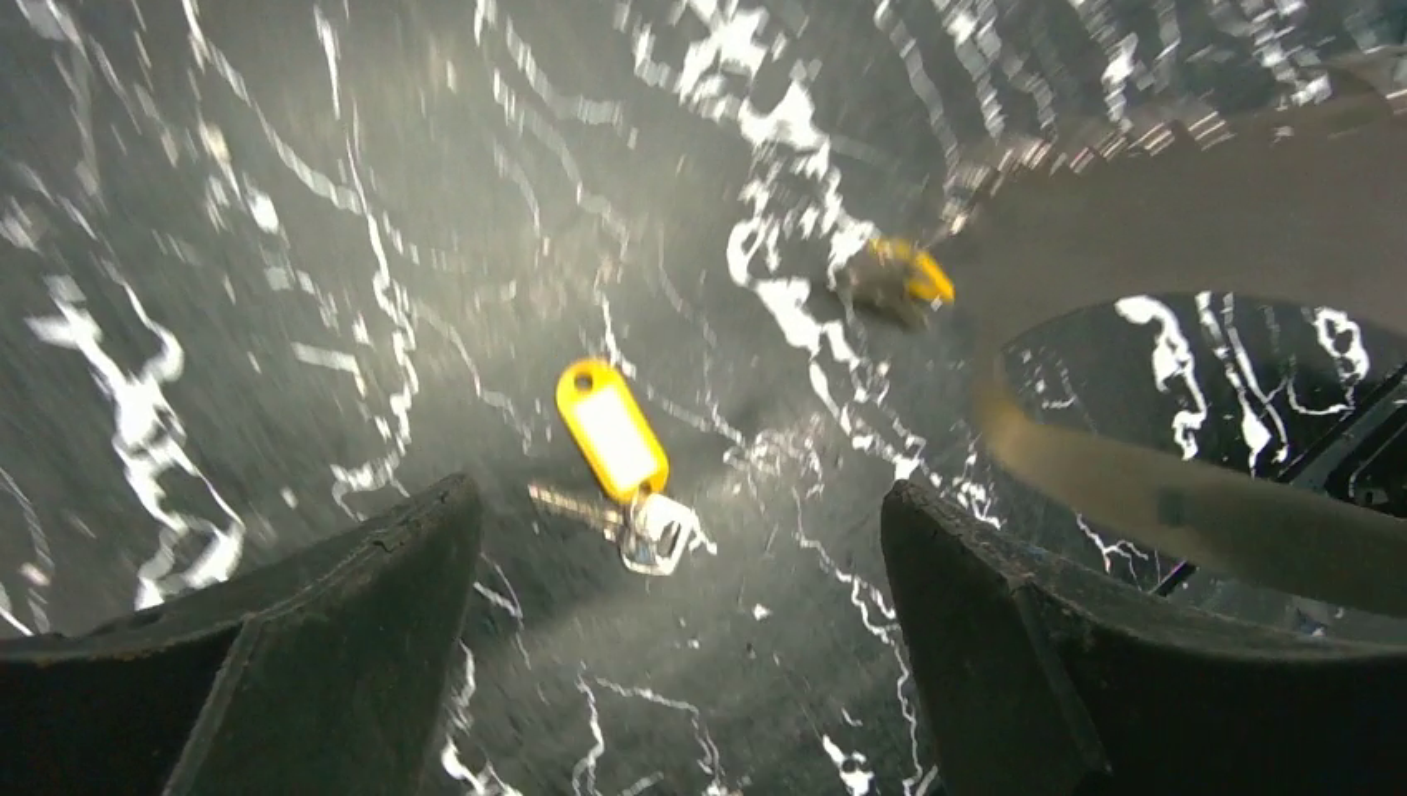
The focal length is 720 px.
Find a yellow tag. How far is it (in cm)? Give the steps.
Pixel: (598, 407)
Opposite edges: (573, 364), (645, 492)
Size in the image = sqrt((645 - 573)**2 + (492 - 364)**2) = 147 px
Actual size ~ 4.8 cm
Depth = focal length * actual size / size in the image = 720 * 4.8 / 147 = 23.5 cm
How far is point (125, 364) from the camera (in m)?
0.192
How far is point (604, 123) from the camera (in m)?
0.236
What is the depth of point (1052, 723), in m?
0.079
